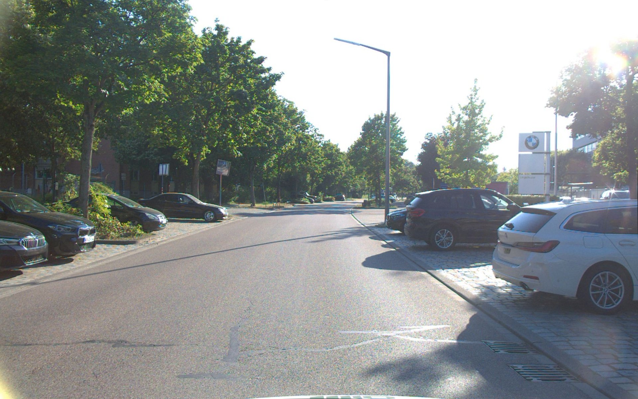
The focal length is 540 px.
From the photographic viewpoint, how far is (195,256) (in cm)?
1363

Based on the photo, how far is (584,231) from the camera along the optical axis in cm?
719

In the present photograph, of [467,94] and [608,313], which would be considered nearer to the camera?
[608,313]

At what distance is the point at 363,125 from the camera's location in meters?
64.1

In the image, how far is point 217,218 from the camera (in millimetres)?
30187

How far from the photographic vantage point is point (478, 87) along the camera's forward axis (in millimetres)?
40692

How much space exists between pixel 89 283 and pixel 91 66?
7.65 meters

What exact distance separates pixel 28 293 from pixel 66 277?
1.81 metres

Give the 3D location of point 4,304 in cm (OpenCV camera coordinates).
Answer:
(-486, 156, 815)

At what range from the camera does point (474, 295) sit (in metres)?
8.29

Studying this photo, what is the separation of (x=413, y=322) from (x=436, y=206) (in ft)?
29.2

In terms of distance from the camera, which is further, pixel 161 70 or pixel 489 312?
pixel 161 70

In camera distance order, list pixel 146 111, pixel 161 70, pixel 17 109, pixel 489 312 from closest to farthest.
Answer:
pixel 489 312 → pixel 161 70 → pixel 17 109 → pixel 146 111

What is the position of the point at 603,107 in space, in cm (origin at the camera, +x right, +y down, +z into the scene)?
(979, -295, 1877)

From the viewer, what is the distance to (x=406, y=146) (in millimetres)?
62885

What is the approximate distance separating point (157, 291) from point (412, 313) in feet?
13.8

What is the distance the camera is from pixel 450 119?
129 ft

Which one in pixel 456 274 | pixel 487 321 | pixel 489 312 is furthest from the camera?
pixel 456 274

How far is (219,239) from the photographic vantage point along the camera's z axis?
730 inches

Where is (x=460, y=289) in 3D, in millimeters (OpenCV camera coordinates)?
(2256, 1468, 8911)

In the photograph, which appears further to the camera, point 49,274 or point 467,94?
point 467,94

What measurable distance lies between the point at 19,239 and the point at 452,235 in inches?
413

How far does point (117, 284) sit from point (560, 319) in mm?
7269
